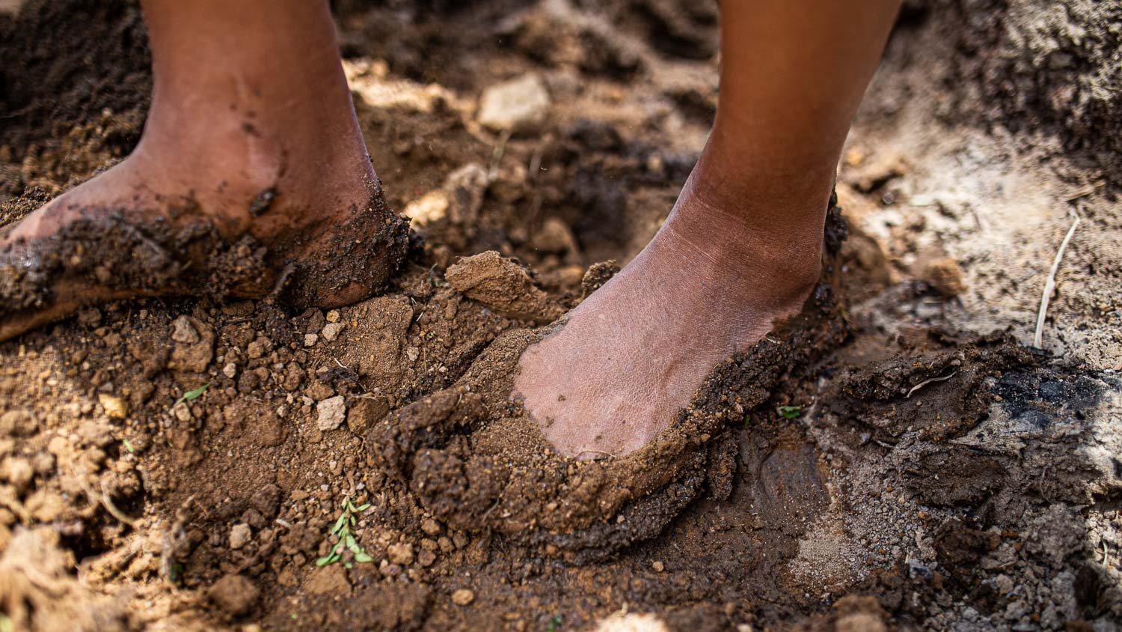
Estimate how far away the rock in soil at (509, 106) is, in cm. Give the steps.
Edge pixels: (478, 102), (551, 102)
Actual span ≈ 5.2 cm
Span in pixels = 551 - 478 = 73 px
Focal length ≈ 1860 px
Depth = focal length · actual span / span in pixels = 1860 · 5.2 / 73 = 132.5 cm
